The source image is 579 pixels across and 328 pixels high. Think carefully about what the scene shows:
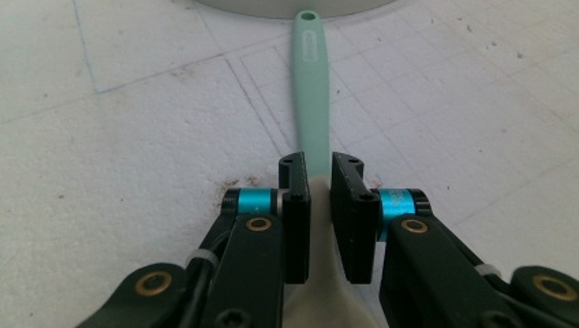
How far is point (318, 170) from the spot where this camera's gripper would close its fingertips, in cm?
1.3

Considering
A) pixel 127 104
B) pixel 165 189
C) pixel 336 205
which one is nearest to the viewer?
pixel 336 205

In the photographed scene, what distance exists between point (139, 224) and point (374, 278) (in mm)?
83

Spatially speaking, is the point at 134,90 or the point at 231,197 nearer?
the point at 231,197

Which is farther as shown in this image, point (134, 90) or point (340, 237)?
point (134, 90)

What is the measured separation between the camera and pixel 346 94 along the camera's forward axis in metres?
0.141

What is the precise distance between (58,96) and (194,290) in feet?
0.444

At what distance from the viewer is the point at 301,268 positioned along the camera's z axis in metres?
0.079

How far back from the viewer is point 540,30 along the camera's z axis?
16.8 centimetres

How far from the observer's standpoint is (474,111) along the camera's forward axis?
13.7 cm

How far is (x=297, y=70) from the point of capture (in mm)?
140

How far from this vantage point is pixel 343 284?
0.281ft

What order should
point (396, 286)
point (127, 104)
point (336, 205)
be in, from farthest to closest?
point (127, 104) → point (336, 205) → point (396, 286)

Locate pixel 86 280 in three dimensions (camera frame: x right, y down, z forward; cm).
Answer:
(-6.7, 3.9, 9.8)

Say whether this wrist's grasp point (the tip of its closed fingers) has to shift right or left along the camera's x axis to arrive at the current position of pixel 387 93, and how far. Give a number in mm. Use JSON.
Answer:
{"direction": "right", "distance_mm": 37}

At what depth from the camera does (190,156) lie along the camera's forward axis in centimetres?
12.3

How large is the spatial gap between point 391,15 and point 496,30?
6.0 centimetres

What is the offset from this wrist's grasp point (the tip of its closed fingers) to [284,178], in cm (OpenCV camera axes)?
(-1.1, -0.3, -1.9)

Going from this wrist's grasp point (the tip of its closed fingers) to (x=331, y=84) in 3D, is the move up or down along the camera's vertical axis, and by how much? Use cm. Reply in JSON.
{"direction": "up", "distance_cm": 4.5}

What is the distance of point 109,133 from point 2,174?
1.65 inches

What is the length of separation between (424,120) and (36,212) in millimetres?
161

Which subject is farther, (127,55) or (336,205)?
(127,55)

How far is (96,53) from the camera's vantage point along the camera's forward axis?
154mm

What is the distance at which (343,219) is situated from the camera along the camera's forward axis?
0.276 ft

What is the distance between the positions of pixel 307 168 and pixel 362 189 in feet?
0.087

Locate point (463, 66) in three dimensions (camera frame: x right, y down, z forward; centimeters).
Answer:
(9.0, -5.1, 15.3)

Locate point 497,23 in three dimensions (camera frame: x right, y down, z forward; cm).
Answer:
(12.1, -8.2, 17.1)
